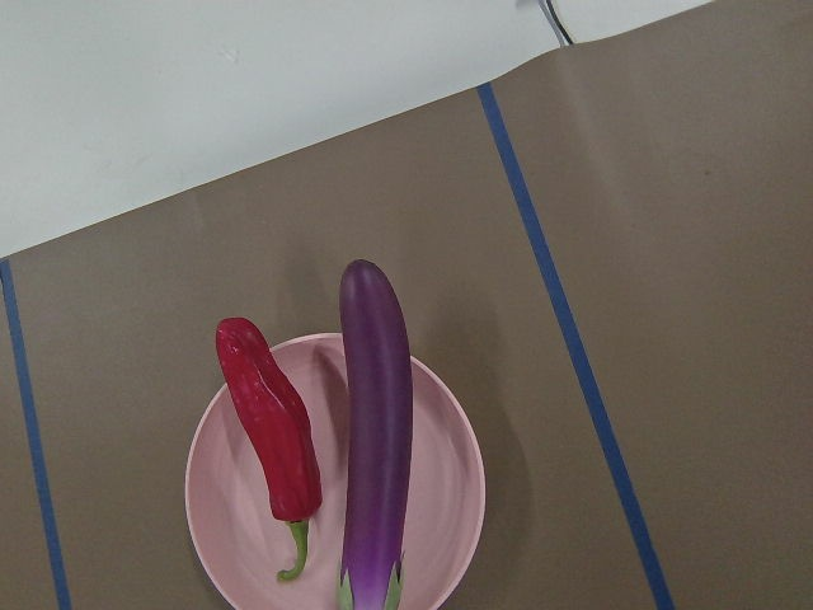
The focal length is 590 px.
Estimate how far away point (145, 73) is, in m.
0.59
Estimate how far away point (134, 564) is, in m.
0.43
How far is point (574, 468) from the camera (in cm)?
38.6
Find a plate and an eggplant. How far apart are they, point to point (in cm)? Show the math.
Plate: at (244, 545), depth ≈ 40.7 cm
Eggplant: at (374, 329), depth ≈ 34.8 cm
Gap across the image ≈ 17.7 cm
Depth gap = 40.7 - 34.8 = 5.9 cm
Distance = sqrt(gap across the image^2 + depth gap^2) = sqrt(17.7^2 + 5.9^2) = 18.7 cm
